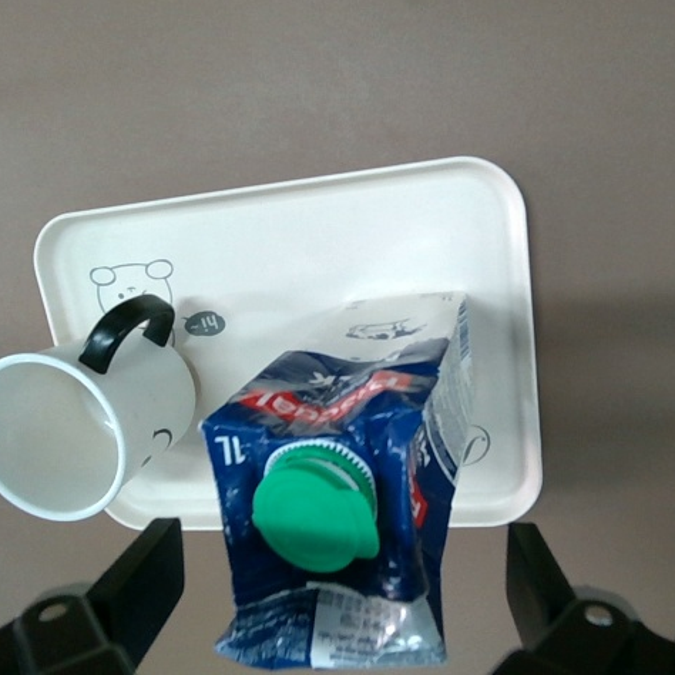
Fingertips to the milk near column 341, row 476: how far, in inches? Leave out the unit. -> 1.4
Is the cup near column 71, row 426 right of the gripper or left of it? -> left
Give me the range from the camera to the cup near column 71, row 426. (Unit: inches) Leave out the unit. -> 13.6
